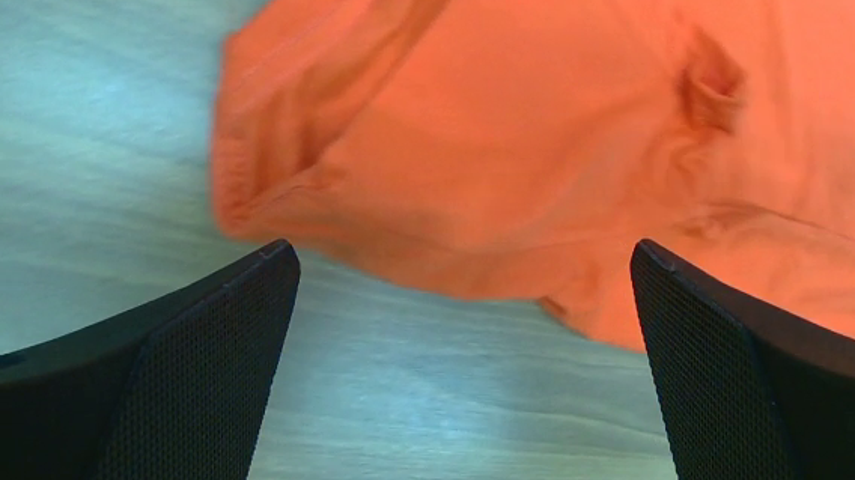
distance, fingertips to the cloth near (574, 36) ... 156 mm
